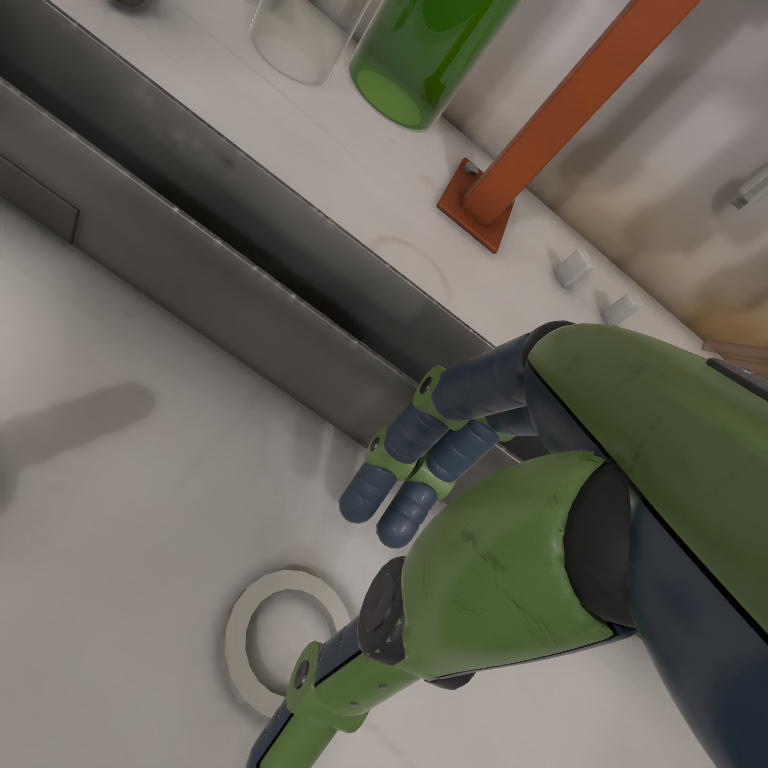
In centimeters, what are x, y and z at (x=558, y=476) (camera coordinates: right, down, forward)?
(2.5, 1.3, 8.2)

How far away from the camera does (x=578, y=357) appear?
0.102m

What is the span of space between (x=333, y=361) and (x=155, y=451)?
78 millimetres

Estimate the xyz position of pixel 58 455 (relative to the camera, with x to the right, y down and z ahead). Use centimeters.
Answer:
(-11.3, 2.5, 19.7)

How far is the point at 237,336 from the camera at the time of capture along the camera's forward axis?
0.249m

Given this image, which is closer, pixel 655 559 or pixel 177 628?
pixel 655 559

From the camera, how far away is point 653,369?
8.8cm

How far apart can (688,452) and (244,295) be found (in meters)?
0.193

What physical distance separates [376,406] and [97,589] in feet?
0.411

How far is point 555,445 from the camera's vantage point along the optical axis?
0.330 ft

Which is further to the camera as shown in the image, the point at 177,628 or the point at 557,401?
the point at 177,628

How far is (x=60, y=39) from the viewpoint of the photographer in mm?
246

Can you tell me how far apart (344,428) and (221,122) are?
0.211 metres

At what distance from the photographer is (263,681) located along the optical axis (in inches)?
7.68

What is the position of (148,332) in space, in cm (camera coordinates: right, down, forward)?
(-10.0, -2.2, 24.2)

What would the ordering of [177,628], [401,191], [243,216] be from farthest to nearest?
[401,191] > [243,216] > [177,628]

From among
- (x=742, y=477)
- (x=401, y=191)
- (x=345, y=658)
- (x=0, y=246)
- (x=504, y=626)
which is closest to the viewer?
(x=742, y=477)

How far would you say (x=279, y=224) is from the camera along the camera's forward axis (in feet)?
0.897

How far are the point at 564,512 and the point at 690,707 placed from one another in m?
0.026

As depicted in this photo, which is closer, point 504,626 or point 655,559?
point 655,559

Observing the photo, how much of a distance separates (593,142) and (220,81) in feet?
1.071

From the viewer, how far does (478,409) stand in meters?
0.157

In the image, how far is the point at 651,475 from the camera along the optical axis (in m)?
0.071
